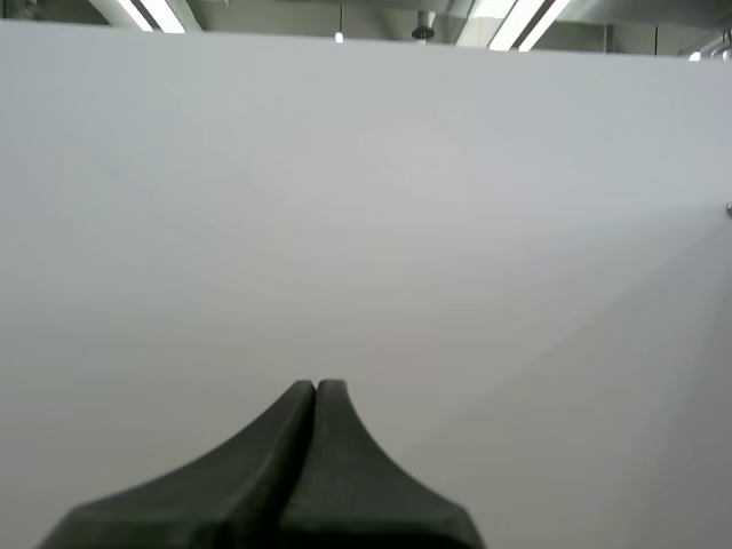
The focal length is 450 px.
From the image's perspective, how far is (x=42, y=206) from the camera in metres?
0.414

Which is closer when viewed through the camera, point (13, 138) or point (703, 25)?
point (13, 138)

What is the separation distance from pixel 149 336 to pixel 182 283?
6.0 centimetres

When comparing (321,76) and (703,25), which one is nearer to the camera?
(321,76)

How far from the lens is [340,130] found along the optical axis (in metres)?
0.424

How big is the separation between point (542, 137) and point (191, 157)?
1.113 ft

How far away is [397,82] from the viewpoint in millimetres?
426

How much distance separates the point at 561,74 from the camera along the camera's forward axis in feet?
1.428

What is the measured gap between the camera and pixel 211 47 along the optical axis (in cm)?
41.9

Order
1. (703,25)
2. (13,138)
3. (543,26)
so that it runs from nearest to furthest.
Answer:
(13,138), (543,26), (703,25)

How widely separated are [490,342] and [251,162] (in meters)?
0.287

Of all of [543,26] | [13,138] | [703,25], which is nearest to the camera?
[13,138]

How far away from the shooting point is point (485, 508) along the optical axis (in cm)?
43.7

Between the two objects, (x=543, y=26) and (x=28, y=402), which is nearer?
(x=28, y=402)

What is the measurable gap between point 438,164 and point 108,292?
1.107 ft

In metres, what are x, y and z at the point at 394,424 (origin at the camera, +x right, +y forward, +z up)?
(0.024, 0.432, -0.143)

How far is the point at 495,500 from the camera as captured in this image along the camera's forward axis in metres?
0.437

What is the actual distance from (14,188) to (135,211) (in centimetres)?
11.4

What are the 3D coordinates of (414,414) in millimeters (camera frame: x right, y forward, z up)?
(44, 432, -133)

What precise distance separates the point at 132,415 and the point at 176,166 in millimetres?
242

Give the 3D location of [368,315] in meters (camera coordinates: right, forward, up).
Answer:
(-0.001, 0.429, -0.036)

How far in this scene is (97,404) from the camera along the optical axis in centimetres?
42.1

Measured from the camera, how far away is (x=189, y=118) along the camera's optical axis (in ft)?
1.373
